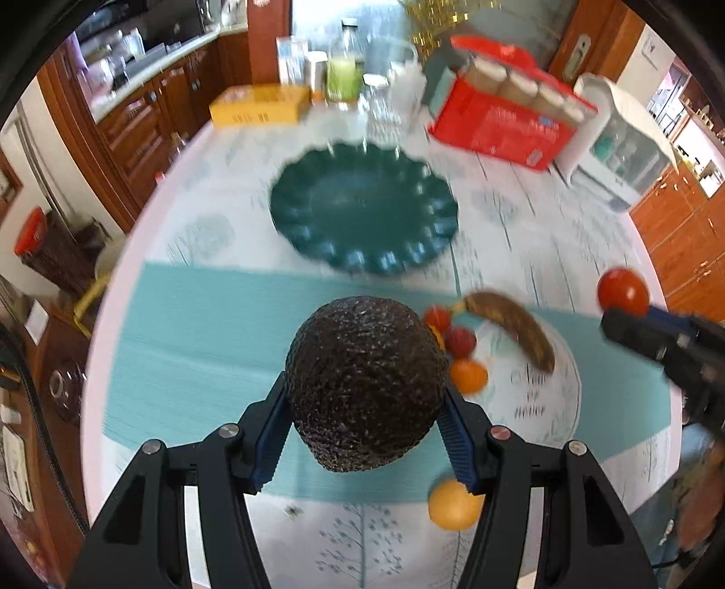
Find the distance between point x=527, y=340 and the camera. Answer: ~275 millimetres
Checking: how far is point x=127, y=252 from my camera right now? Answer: ~289 millimetres
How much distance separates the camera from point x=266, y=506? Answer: ~203 millimetres
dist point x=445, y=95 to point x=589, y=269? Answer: ~441 millimetres
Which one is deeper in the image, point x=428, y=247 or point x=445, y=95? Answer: point x=445, y=95
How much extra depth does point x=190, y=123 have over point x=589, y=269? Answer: ~800 millimetres
